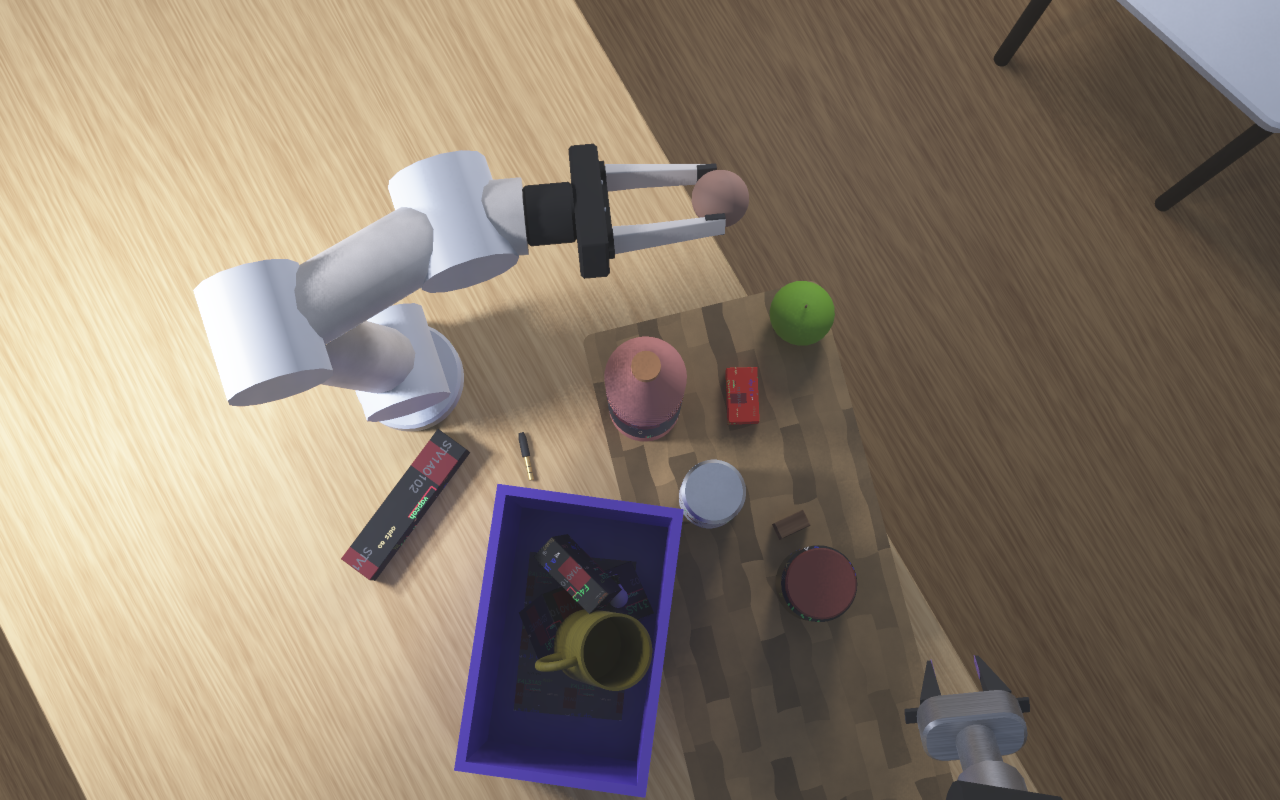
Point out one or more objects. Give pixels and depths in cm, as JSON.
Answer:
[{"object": "box", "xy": [405, 505], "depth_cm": 168.4}]

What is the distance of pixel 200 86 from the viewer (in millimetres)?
1794

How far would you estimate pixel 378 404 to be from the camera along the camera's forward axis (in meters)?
1.573

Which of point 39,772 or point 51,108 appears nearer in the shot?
point 51,108

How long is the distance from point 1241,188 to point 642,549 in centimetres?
141.5

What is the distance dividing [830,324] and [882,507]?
0.778 meters

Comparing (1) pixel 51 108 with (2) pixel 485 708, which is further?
(1) pixel 51 108

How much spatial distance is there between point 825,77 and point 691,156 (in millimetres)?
279

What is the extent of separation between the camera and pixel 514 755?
1574mm

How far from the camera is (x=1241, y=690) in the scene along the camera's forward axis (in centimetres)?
236.6

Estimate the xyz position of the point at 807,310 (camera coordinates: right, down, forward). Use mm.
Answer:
(199, -106, 1682)

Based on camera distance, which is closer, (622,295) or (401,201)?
(401,201)

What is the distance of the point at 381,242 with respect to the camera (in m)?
1.324

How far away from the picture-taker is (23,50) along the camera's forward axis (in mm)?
1800

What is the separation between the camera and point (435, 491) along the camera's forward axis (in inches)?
66.43

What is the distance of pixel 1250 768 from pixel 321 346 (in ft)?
5.902

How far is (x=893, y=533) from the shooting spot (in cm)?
240.0

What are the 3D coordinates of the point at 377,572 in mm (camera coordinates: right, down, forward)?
(-312, 205, 1685)
